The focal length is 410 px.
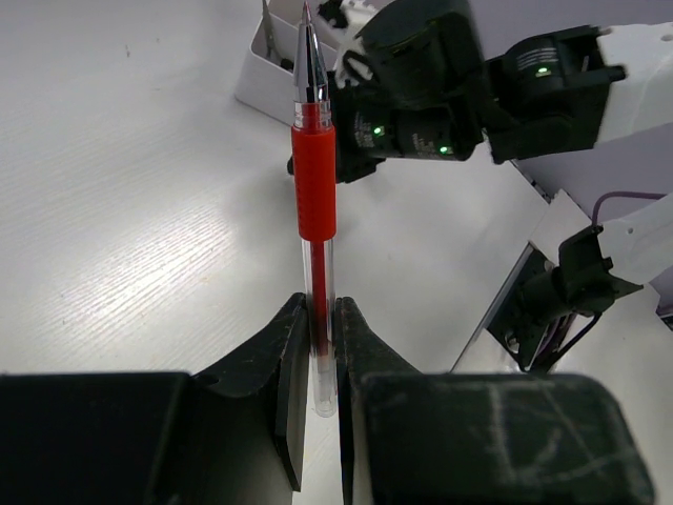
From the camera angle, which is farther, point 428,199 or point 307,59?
point 428,199

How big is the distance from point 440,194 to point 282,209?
25.4cm

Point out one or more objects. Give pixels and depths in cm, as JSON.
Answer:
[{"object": "pen", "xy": [314, 189], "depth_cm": 10.1}, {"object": "tray", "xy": [263, 79], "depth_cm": 45.5}]

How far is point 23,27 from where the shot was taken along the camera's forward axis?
400 mm

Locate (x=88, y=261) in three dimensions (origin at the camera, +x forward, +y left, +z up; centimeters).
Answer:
(34.0, 20.9, -0.2)

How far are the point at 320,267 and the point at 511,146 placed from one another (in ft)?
0.775

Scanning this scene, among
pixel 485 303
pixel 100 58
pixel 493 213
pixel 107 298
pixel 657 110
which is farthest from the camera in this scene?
pixel 493 213

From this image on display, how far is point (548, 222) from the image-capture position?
689 millimetres

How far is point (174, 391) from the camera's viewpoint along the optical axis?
3.3 centimetres

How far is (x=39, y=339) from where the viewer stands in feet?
0.991

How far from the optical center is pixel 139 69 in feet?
1.450

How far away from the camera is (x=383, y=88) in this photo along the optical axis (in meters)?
0.297

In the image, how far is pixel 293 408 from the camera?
0.259 feet

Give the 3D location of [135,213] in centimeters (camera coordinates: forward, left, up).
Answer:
(37.5, 18.8, 4.2)

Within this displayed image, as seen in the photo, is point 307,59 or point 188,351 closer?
point 307,59

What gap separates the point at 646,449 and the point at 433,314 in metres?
0.380

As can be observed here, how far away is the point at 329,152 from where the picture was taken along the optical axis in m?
0.098

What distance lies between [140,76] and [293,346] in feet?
1.491
